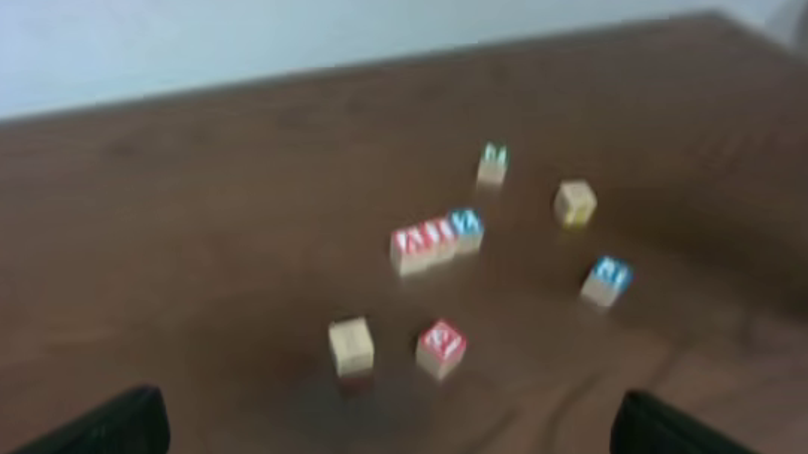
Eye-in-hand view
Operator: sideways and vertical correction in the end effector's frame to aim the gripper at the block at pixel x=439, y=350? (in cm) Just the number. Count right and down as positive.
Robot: 4.3, 17.5
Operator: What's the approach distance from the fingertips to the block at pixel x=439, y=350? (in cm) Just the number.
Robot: 23.7
